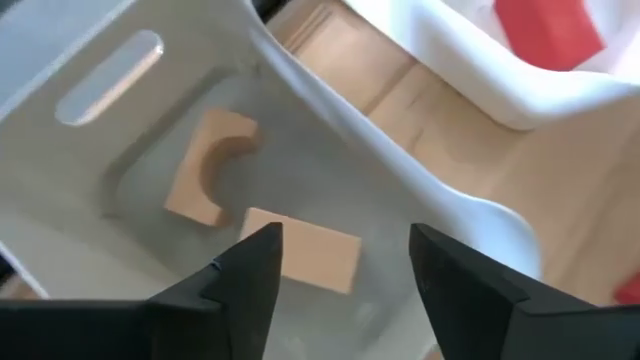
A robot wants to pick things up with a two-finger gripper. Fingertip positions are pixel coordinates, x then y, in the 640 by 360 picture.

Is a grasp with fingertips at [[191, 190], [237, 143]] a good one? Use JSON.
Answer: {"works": false, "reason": "too_narrow"}

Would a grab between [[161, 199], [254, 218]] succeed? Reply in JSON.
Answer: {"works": false, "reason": "blocked"}

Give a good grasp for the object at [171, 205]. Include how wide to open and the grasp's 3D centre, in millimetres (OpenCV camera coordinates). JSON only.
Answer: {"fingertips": [[187, 233], [254, 112]], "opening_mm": 83, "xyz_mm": [-61, -7, 196]}

